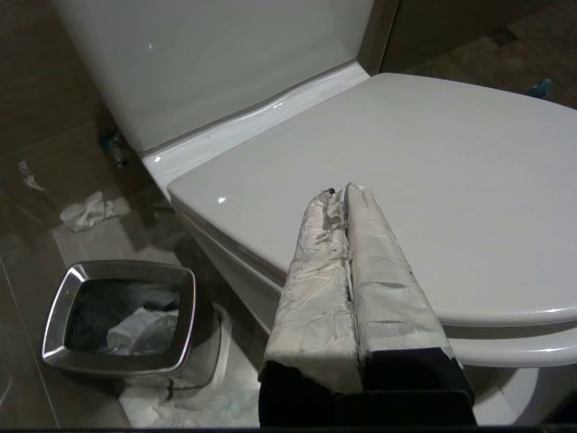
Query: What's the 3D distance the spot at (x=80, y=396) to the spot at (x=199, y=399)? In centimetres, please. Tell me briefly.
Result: They're about 22.8cm apart.
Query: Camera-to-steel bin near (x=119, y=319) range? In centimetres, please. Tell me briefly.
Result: Estimated at 76.9cm.
